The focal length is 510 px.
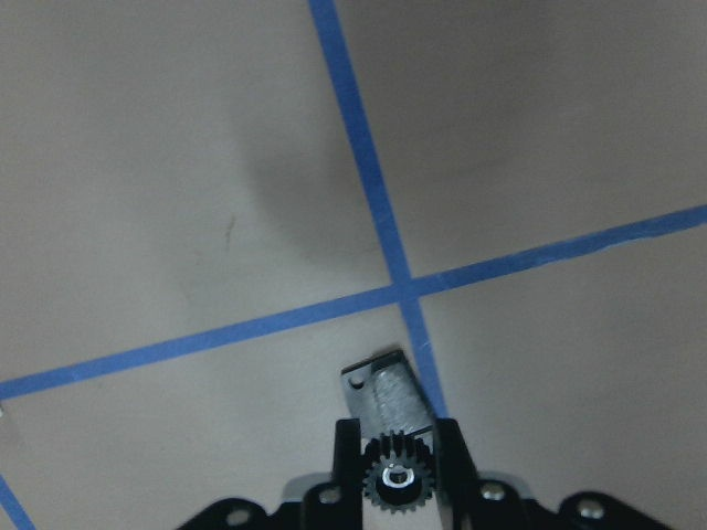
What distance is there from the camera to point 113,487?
28.1cm

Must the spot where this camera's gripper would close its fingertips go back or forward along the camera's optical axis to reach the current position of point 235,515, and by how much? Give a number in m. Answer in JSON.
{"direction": "back", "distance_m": 0.057}

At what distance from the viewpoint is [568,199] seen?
23.8 cm

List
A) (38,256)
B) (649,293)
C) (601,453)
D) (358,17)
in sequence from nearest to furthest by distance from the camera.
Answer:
1. (358,17)
2. (38,256)
3. (649,293)
4. (601,453)

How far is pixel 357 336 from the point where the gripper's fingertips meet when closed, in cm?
10.0

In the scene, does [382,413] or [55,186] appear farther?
[382,413]

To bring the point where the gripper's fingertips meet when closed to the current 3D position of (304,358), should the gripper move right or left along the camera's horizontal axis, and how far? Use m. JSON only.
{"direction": "left", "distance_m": 0.039}

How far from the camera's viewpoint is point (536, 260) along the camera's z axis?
0.813 feet

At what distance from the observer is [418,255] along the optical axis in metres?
0.24

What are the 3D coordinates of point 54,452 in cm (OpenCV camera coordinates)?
(-16.0, 9.8, 27.1)

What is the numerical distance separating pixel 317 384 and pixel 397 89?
149 mm

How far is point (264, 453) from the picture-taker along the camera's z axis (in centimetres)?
27.8

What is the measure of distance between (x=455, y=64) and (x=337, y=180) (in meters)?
0.07

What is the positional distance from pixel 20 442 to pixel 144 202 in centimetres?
15.1

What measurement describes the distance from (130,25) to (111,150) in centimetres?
5.1

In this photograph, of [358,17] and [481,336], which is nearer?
[358,17]

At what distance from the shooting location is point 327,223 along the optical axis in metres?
0.24

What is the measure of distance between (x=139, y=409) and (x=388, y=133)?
0.614ft

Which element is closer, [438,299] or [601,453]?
[438,299]

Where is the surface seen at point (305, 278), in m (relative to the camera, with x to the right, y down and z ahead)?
(-0.024, 0.006, 0.245)

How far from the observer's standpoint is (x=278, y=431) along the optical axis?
27.4 centimetres

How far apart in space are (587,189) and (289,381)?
0.564 ft

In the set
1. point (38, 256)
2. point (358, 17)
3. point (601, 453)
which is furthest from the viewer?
point (601, 453)

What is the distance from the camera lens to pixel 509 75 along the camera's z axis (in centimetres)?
21.8

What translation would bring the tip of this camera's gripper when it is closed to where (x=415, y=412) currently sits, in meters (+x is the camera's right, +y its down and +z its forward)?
(0.018, 0.017, 0.102)

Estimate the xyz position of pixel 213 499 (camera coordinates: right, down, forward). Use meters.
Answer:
(-0.080, 0.131, 0.288)

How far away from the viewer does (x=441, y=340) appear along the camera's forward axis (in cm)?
26.0
